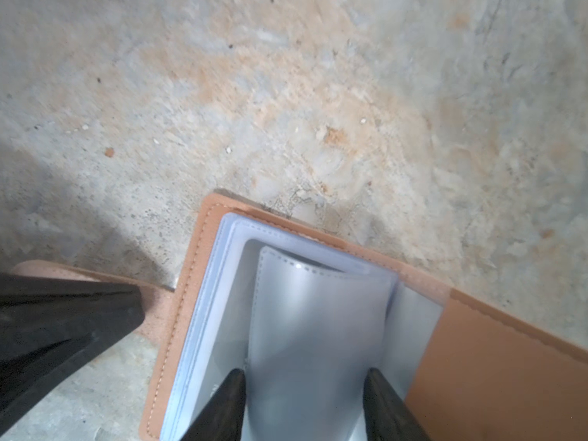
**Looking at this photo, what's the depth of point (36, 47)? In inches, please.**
4.1 in

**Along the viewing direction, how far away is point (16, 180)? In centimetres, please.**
10.9 cm

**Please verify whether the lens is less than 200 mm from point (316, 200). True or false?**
true

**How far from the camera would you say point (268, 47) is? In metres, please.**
0.102 m

